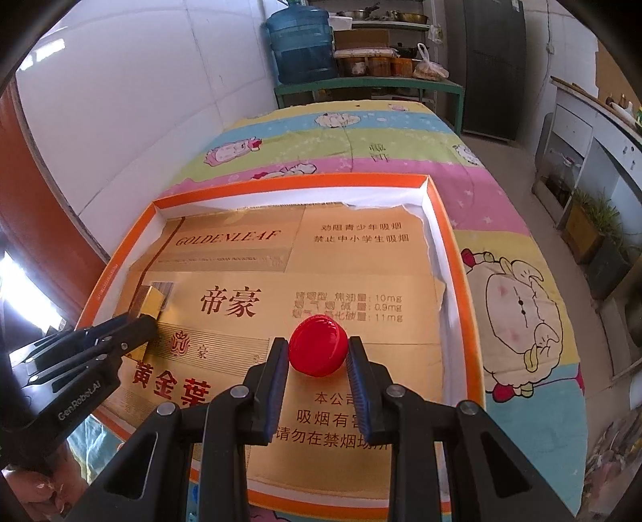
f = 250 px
Prompt: Point (124, 233) to point (419, 318), how far?
a) 39.8 centimeters
b) 58.0 centimeters
Response: a)

Prompt: Point (407, 365) to point (431, 363), how far? I need it in centimeters.
Response: 1.4 centimeters

Prompt: Point (287, 223) to point (317, 341), how far?
a) 7.1 centimeters
b) 13.3 centimeters
Response: b)

Prompt: Camera-wise, point (431, 363) or point (287, 223), which is closer?
a) point (287, 223)
b) point (431, 363)
Response: b)

Prompt: Which one is more in the foreground, point (317, 341) or point (124, 233)?
a) point (124, 233)
b) point (317, 341)
Response: b)

Prompt: So is point (407, 365) further from the camera than 20 centimeters, would you say?
a) Yes
b) No
Response: b)

